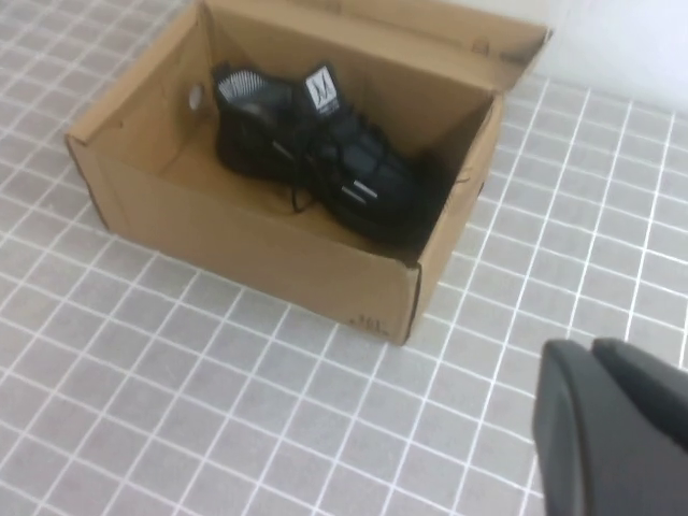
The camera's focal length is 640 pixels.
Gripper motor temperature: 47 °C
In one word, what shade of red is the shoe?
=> Black
Roughly how far is the shoe box at (x=270, y=253) from pixel (x=44, y=66) in the actual scene? A rough figure will do.
=> 46 cm.
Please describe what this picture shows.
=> The picture shows a black shoe in an open brown cardboard box on a grey tiled floor, with part of a dark gripper visible at the lower right.
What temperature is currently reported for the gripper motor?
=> 47 °C
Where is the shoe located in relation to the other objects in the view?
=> The shoe is inside the open box.
